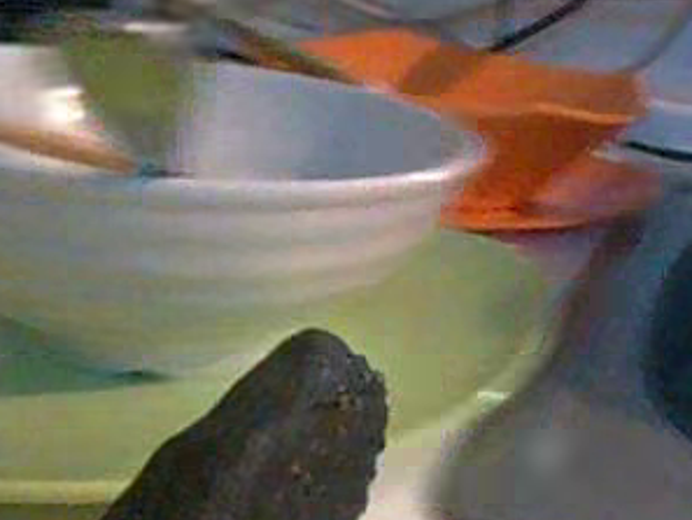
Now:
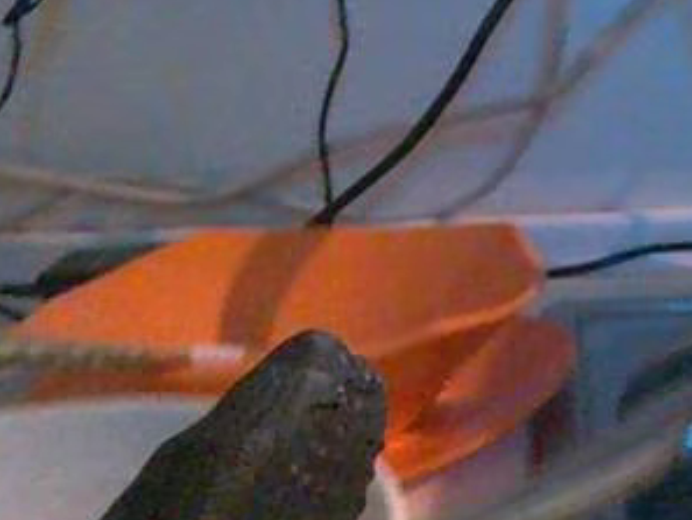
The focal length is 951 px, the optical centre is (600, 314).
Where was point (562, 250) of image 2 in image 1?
[682, 135]
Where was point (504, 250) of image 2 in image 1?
[621, 90]
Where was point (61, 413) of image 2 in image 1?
[267, 69]
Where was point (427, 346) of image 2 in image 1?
[534, 125]
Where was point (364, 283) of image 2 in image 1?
[506, 100]
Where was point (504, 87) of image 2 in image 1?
out of view
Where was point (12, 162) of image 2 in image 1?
out of view
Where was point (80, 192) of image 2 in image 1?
out of view
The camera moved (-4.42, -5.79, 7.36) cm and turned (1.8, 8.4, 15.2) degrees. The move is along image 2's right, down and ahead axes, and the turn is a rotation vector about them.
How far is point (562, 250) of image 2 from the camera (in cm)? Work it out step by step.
Match in image 1: (682, 135)
Lens distortion: small
With the camera's turn undone = (682, 135) rotated by (-1.8, -8.4, -15.2) degrees = (498, 168)
Disparity in y = 168 - 250 = -82 px
Pixels from centre = 168 - 314 = -146 px
Depth = (focal length × move down - pixels from centre × move ahead) / disparity = (951 × (-5.79) - (-146) × 7.36) / (-82) = (-5506.29 - (-1074.56)) / (-82) = -4431.73 / (-82) = 54.0 cm
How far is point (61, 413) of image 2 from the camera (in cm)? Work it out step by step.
Match in image 1: (267, 69)
Lens distortion: small
With the camera's turn undone = (267, 69) rotated by (-1.8, -8.4, -15.2) degrees = (51, 205)
Disparity in y = 205 - 413 = -208 px
Pixels from centre = 205 - 314 = -109 px
Depth = (focal length × move down - pixels from centre × move ahead) / disparity = (951 × (-5.79) - (-109) × 7.36) / (-208) = (-5506.29 - (-802.24)) / (-208) = -4704.05 / (-208) = 22.6 cm
